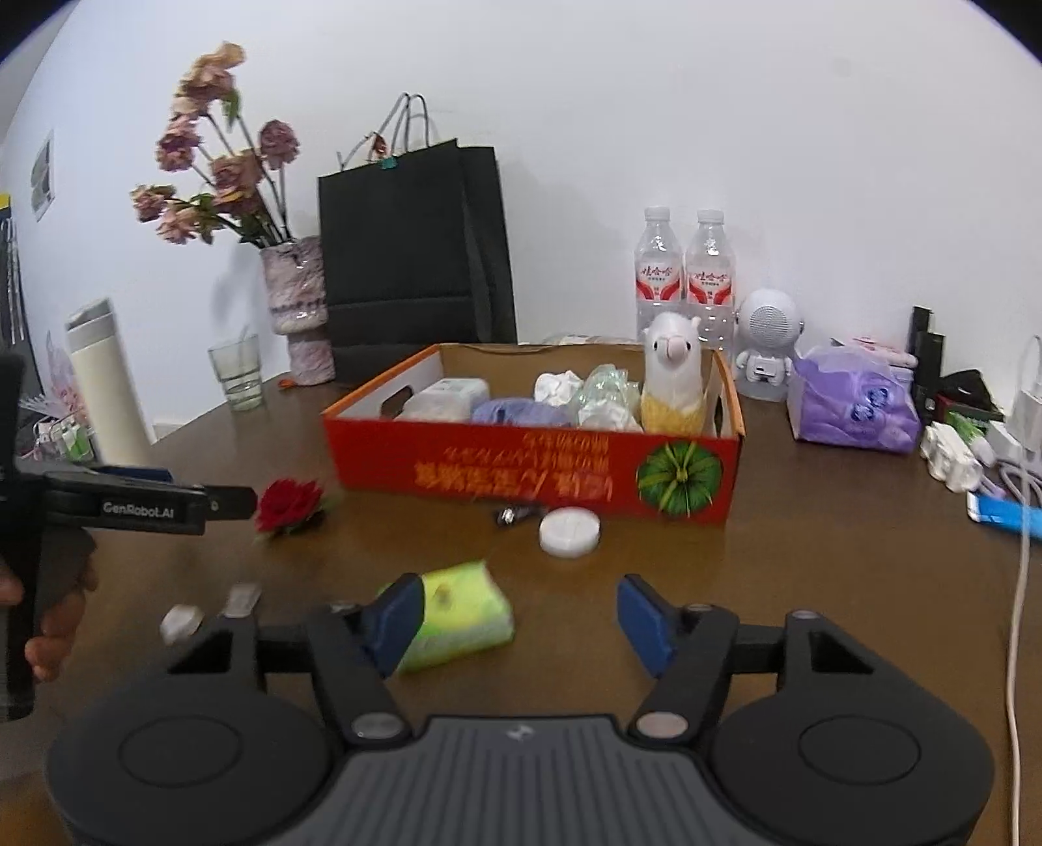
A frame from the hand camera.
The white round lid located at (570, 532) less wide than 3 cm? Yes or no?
no
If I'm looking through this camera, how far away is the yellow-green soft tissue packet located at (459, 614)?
23.8 cm
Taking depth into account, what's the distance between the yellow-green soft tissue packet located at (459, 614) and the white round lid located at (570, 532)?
10.3 cm
